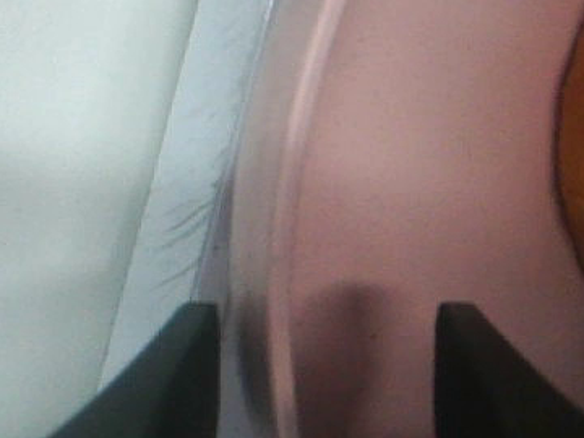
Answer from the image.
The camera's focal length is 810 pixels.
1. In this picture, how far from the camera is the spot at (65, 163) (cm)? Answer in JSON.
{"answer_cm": 17.9}
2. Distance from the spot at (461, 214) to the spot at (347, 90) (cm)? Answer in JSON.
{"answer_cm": 4.2}
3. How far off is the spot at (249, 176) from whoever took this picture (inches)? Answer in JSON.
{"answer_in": 4.7}
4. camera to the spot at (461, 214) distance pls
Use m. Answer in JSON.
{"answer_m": 0.170}
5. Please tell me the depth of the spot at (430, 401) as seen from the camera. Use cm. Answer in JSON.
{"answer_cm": 17.2}
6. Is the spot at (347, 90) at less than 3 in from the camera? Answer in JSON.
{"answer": false}
